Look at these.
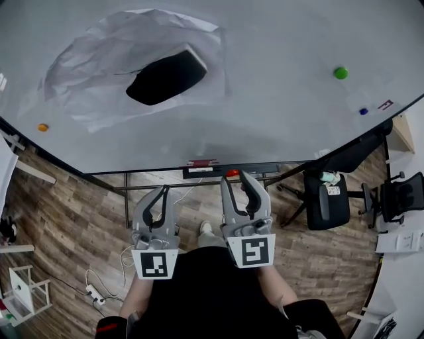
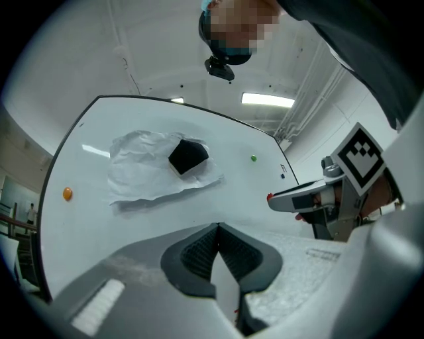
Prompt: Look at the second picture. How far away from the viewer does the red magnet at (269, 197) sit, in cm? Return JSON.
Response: {"result_cm": 17.2}

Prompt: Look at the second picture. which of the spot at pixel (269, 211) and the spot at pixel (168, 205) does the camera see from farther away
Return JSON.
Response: {"result": "spot at pixel (269, 211)"}

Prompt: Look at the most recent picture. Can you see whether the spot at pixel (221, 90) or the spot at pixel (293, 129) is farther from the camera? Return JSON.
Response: {"result": "spot at pixel (293, 129)"}

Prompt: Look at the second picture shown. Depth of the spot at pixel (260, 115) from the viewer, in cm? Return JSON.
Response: {"result_cm": 263.8}

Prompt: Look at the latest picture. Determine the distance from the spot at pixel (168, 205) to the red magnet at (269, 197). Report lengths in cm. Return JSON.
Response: {"result_cm": 21.6}

